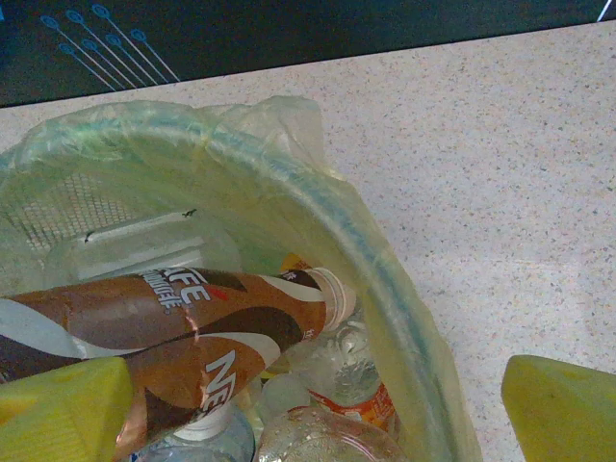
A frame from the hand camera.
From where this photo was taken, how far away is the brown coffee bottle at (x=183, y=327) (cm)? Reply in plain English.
Approximately 12.1 cm.
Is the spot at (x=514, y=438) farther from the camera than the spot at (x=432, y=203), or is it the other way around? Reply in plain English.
The spot at (x=432, y=203) is further away.
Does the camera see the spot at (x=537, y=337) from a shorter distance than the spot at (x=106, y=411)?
No.
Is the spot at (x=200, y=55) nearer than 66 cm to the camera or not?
Yes.
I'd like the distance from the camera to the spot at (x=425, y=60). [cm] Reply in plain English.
Estimated at 42.8 cm.
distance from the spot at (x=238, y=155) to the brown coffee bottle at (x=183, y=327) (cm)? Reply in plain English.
5.9 cm or so.
